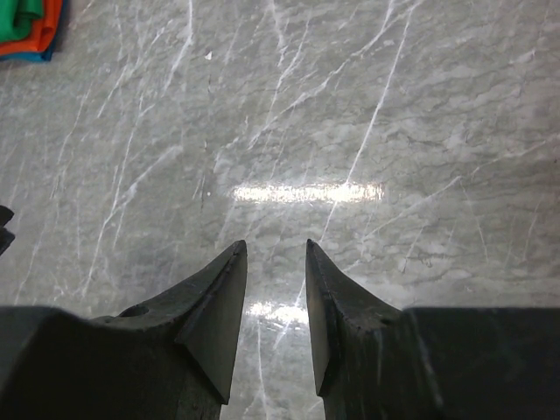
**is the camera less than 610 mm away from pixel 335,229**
Yes

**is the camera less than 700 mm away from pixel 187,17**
Yes

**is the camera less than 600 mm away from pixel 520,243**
Yes

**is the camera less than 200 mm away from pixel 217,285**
Yes

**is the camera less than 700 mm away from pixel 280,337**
Yes

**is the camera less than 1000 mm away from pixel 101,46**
Yes

